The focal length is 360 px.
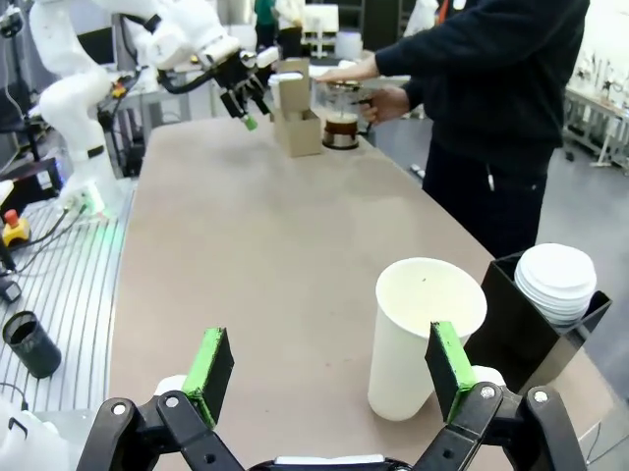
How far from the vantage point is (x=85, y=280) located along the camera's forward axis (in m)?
0.703

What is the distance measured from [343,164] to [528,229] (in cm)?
44.7

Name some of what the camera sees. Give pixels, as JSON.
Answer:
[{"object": "cup", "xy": [424, 335]}]

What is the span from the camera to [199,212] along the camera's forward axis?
0.656 meters

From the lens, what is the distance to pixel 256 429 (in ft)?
1.090

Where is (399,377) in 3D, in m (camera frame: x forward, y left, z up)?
(0.276, -0.070, -0.110)

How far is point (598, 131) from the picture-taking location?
12.483 feet

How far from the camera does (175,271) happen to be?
20.68 inches

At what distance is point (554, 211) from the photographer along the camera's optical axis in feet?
8.125

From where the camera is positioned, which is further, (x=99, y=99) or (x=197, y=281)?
(x=99, y=99)

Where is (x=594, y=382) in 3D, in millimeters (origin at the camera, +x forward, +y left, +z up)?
(353, -380, -188)

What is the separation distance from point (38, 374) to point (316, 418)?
522 mm

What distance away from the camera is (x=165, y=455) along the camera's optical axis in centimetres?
29.9

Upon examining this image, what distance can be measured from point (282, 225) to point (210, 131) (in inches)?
21.90

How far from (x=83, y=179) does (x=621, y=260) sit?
10.380 ft

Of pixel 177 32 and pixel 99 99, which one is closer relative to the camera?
pixel 177 32

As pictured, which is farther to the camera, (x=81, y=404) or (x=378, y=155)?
(x=378, y=155)

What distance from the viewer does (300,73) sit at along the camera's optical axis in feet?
2.816
